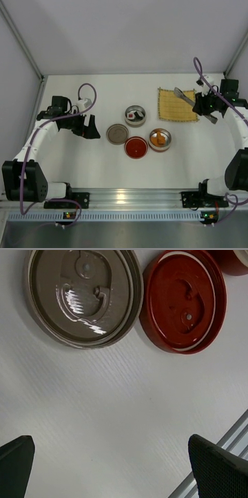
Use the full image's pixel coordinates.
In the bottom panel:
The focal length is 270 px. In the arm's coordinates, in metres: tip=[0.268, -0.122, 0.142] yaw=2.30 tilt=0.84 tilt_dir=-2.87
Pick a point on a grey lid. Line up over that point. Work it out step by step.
Grey lid: pixel (82, 290)
Where the gripper would land: (51, 410)
Offset right in the image ≈ 0.032 m
Offset up in the image ≈ 0.114 m
Image right, in the arm's axes = (cos(yaw), sin(yaw)) = (cos(2.30), sin(2.30)) = (-0.666, 0.746)
Image up, in the arm's axes = (-sin(yaw), cos(yaw)) = (-0.746, -0.666)
Move = offset right * image right + offset up * image up = 0.032 * (-0.666, 0.746) + 0.114 * (-0.746, -0.666) = (-0.106, -0.052) m
Target = tip + move = (0.268, -0.122) + (-0.106, -0.052) = (0.162, -0.174) m
Distance to move = sqrt((-0.106)^2 + (-0.052)^2) = 0.118 m
Already lined up (within 0.02 m)? 0.118 >= 0.02, so no
